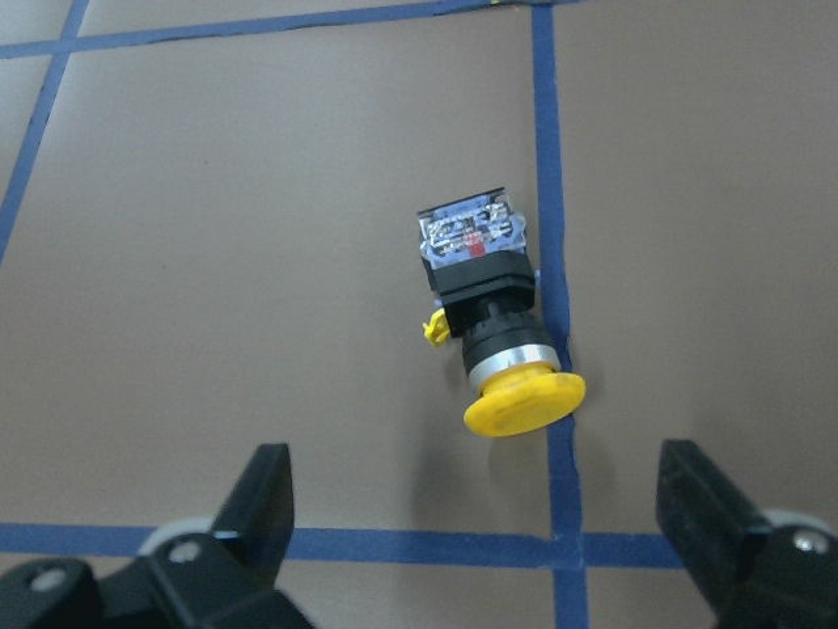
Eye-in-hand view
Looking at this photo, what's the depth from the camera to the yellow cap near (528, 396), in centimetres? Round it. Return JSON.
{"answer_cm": 18}
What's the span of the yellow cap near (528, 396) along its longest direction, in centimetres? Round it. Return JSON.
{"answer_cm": 4}
